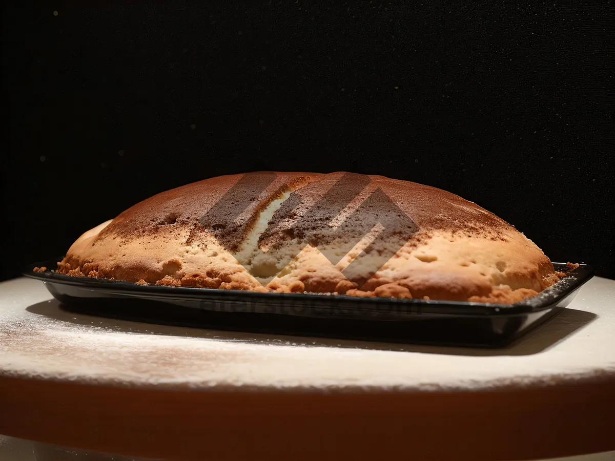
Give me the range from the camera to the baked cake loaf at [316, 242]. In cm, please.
About 53.8 cm
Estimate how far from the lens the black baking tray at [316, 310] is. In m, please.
About 0.484 m
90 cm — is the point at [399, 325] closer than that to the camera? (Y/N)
Y
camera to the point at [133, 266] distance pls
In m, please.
About 0.566 m
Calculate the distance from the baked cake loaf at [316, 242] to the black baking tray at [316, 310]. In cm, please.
About 6.5 cm
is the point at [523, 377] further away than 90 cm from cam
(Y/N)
N
